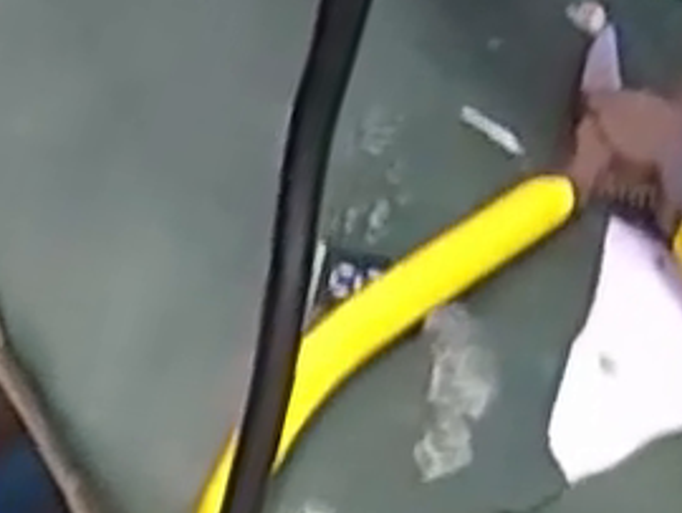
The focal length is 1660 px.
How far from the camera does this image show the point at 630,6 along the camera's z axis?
0.32 m

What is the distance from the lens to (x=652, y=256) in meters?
0.28

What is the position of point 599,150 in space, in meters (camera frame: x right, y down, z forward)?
(0.045, -0.018, 0.287)

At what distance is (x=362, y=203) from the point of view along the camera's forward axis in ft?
0.95

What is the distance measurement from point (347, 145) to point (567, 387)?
0.06 meters

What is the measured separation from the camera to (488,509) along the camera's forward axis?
0.26 m

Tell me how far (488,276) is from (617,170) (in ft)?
0.10

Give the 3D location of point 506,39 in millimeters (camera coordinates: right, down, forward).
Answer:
(31, -41, 313)

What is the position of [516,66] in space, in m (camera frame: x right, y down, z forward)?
(0.033, -0.036, 0.309)

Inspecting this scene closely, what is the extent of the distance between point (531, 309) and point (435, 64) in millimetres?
56

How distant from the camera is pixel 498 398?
269mm

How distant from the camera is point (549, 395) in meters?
0.27

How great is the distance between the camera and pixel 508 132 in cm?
29.8

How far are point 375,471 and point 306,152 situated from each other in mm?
85

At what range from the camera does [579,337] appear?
0.901ft

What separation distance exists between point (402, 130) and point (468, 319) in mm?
42

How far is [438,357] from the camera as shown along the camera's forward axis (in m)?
0.27

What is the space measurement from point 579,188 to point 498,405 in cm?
4.2
